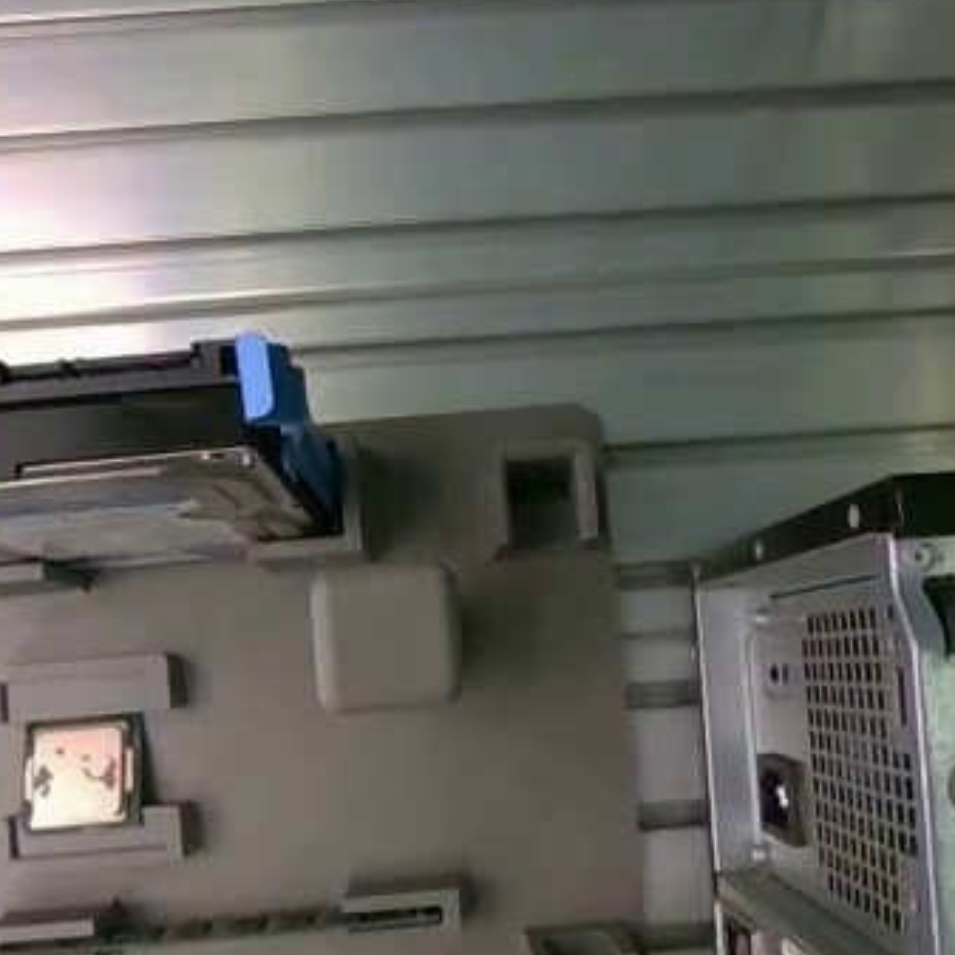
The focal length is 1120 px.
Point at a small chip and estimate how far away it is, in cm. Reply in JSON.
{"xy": [80, 763], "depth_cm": 35.2}
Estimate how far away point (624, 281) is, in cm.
37.8
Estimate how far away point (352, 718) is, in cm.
36.2
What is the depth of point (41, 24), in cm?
37.8
